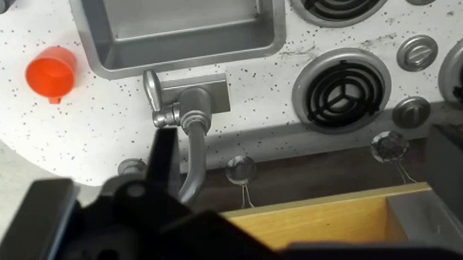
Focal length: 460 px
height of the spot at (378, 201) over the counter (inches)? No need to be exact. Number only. 8
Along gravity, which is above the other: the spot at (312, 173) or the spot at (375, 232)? spot at (375, 232)
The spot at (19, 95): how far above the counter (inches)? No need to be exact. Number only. 0
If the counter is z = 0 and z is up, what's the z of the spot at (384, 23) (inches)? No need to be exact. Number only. 0
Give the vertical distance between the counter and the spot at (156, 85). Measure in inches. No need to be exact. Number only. 1
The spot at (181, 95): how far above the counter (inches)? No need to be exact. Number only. 1
